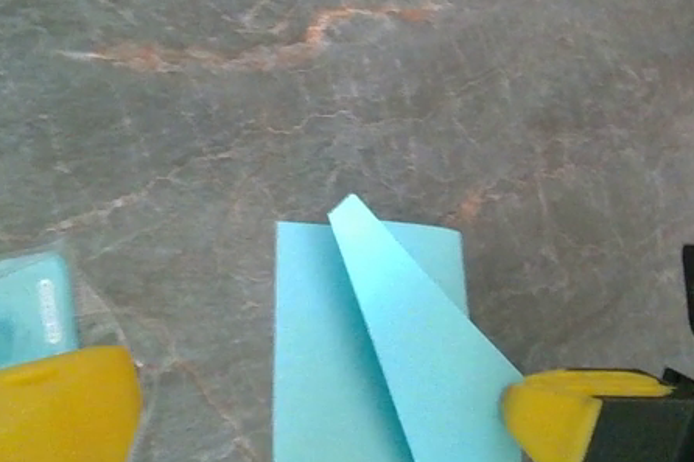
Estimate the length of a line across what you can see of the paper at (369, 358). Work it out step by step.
Real size ≈ 9.1 cm
Edges: (275, 358), (504, 360)
Apparent size = √((504 - 275)² + (360 - 358)²) = 229 px
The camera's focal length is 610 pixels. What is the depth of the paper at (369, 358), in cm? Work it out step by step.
Depth = focal length × real size / apparent size = 610 × 9.1 / 229 = 24.2 cm
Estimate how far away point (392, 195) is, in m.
0.27
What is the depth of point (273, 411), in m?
0.21
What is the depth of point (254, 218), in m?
0.23
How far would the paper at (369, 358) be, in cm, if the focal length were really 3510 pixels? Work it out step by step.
Depth = focal length × real size / apparent size = 3510 × 9.1 / 229 = 139.5 cm
